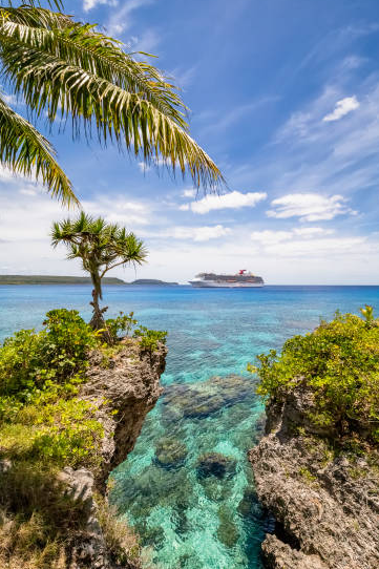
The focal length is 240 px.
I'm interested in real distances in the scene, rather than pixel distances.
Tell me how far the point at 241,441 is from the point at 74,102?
1178 centimetres

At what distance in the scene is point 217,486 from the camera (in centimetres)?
791

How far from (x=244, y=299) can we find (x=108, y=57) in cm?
7712

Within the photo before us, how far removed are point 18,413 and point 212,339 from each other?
21.9 metres

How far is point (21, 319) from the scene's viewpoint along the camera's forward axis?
3283 centimetres

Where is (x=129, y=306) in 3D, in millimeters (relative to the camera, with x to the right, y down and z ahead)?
(-13968, 5174, 58013)

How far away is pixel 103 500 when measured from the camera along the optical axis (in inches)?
197

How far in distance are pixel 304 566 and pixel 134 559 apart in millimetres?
2879

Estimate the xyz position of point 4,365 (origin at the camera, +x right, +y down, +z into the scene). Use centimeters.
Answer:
(-423, 188, 575)

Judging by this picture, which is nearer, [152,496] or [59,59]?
[59,59]

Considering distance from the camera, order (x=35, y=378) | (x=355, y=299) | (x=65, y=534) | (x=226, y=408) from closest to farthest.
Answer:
(x=65, y=534) < (x=35, y=378) < (x=226, y=408) < (x=355, y=299)

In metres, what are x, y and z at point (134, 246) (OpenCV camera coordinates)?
(-1.78, -1.25, 8.06)

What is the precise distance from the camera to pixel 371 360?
17.0 feet

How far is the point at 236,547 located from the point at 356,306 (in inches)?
2498

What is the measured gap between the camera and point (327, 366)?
5.37m

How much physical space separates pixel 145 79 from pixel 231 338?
80.9ft

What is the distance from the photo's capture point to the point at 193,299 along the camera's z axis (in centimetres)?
7820

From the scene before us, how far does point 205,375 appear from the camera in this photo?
53.7ft

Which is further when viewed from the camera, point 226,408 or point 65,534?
point 226,408

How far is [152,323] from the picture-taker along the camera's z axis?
33.7 meters

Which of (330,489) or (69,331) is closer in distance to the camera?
(330,489)

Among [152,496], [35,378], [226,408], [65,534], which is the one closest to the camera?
[65,534]

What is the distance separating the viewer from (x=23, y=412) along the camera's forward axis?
4947mm
